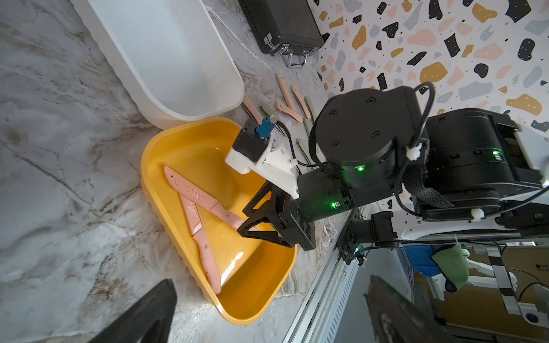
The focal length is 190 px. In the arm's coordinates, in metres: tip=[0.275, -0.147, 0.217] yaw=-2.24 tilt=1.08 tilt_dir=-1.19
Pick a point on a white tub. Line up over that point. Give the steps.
White tub: at (159, 41)
Going straight down, the gripper lands at: (157, 275)
Offset right in the picture ≈ -0.067 m
Offset up in the picture ≈ 0.314 m
Picture right, in the arm's axes = (cos(yaw), sin(yaw)) = (cos(-2.24), sin(-2.24)) = (-0.620, -0.784)
Picture up, in the arm's axes = (-sin(yaw), cos(yaw)) = (0.784, -0.620)
Move = offset right · picture right + offset up · picture up = -0.067 · (-0.620, -0.784) + 0.314 · (0.784, -0.620) = (0.288, -0.142) m
New position = tip + move = (0.275, -0.147) + (0.288, -0.142) = (0.563, -0.289) m
Distance to move = √(0.288² + (-0.142)²) = 0.321 m
Lined up to begin with (within 0.02 m)? 0.321 ≥ 0.02, so no
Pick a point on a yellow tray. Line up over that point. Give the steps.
Yellow tray: at (191, 148)
Going straight down, the gripper lands at: (157, 275)
Offset right in the picture ≈ 0.010 m
Offset up in the picture ≈ 0.165 m
Picture right, in the arm's axes = (cos(yaw), sin(yaw)) = (cos(-2.24), sin(-2.24)) = (-0.620, -0.784)
Picture up, in the arm's axes = (-sin(yaw), cos(yaw)) = (0.784, -0.620)
Move = offset right · picture right + offset up · picture up = 0.010 · (-0.620, -0.784) + 0.165 · (0.784, -0.620) = (0.123, -0.110) m
New position = tip + move = (0.275, -0.147) + (0.123, -0.110) = (0.398, -0.257) m
Distance to move = √(0.123² + (-0.110)²) = 0.165 m
Lined up to begin with (within 0.02 m)? 0.165 ≥ 0.02, so no
